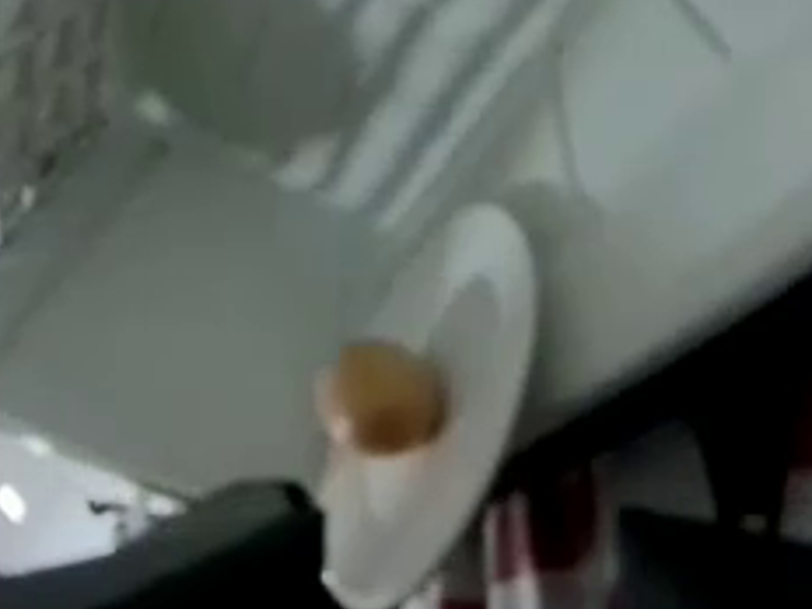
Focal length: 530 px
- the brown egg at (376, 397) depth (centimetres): 16
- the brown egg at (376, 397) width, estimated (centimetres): 4
